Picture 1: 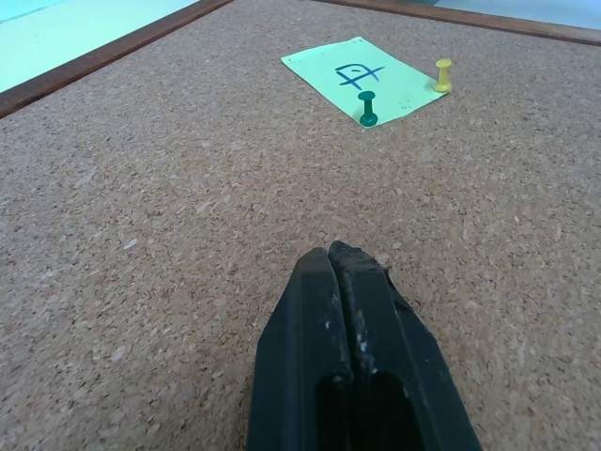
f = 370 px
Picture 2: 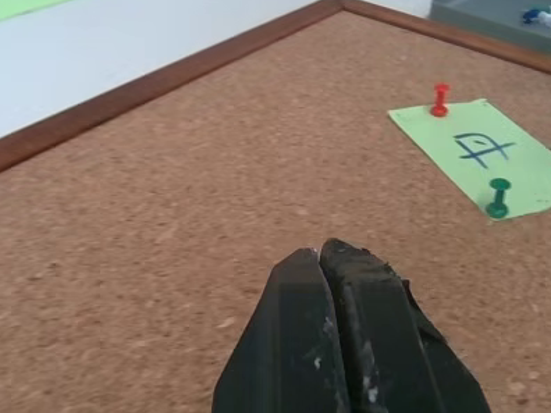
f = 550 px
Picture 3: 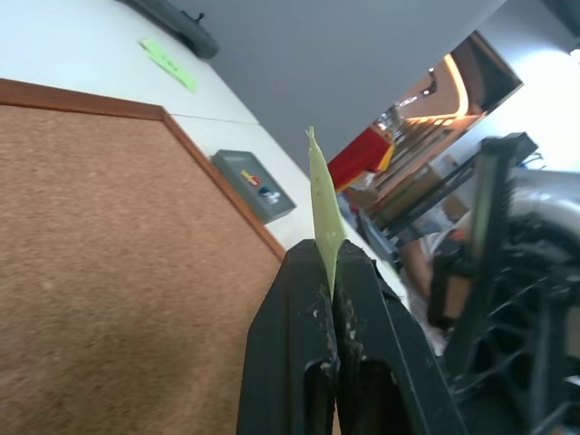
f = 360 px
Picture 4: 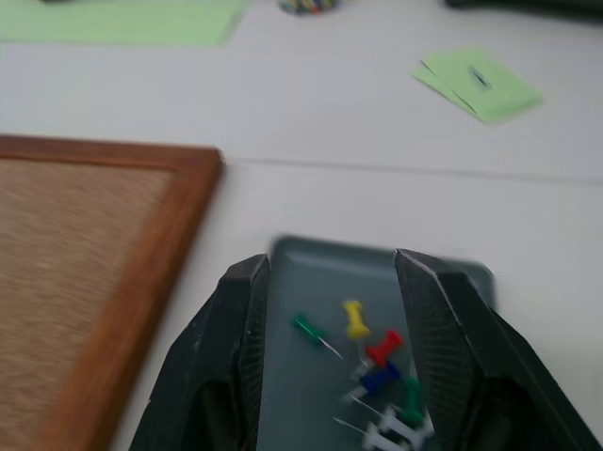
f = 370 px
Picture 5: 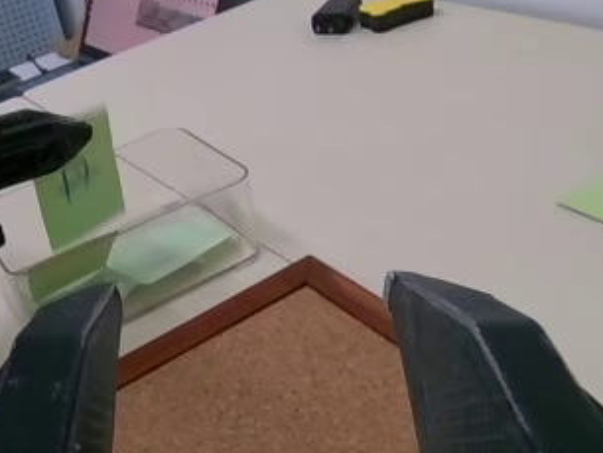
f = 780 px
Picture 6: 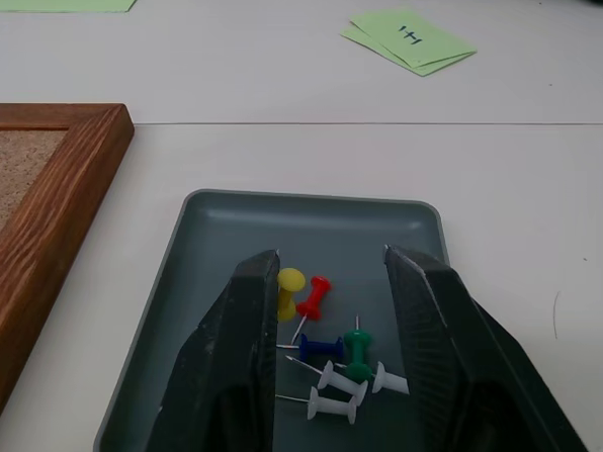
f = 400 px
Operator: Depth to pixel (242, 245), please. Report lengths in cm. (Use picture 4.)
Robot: around 17.3 cm
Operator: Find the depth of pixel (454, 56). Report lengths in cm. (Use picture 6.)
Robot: around 25.7 cm
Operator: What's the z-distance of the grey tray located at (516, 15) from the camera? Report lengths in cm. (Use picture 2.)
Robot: around 37.8 cm
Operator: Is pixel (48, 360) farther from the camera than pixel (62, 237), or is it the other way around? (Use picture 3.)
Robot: pixel (62, 237)
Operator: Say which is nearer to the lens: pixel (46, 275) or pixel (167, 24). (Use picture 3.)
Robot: pixel (46, 275)
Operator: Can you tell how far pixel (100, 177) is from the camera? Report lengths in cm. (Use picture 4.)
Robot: around 18.7 cm
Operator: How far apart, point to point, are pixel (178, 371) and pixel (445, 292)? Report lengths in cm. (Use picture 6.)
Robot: around 4.7 cm
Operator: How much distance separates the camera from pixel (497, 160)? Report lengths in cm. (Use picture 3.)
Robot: around 12.6 cm
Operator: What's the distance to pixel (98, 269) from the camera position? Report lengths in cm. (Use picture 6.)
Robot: around 13.9 cm
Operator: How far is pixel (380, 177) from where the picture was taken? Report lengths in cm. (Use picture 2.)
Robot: around 20.5 cm
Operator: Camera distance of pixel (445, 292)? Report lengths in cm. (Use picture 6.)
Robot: around 7.0 cm
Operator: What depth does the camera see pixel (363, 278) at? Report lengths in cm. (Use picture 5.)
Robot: around 41.7 cm
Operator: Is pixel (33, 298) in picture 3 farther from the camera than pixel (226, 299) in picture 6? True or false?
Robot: true
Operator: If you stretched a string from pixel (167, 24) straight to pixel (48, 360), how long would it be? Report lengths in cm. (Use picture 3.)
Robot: around 62.7 cm
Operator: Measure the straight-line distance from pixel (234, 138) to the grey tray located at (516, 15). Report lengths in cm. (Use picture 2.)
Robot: around 26.4 cm
